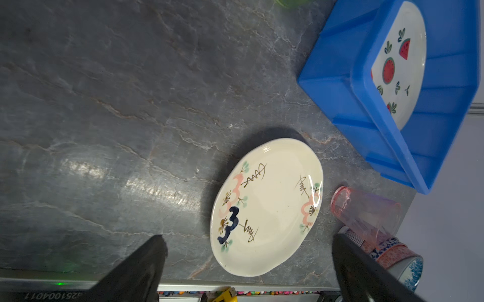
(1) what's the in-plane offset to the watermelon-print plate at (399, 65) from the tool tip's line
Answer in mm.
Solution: Right 275 millimeters, up 76 millimeters.
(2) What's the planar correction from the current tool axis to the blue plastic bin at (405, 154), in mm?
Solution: Right 226 millimeters, down 25 millimeters.
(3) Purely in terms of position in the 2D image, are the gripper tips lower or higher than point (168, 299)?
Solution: Higher.
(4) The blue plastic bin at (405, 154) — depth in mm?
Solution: 237 millimeters.
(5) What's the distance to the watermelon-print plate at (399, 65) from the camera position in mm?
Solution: 300 millimeters.
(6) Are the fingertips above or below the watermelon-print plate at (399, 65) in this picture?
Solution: Below.
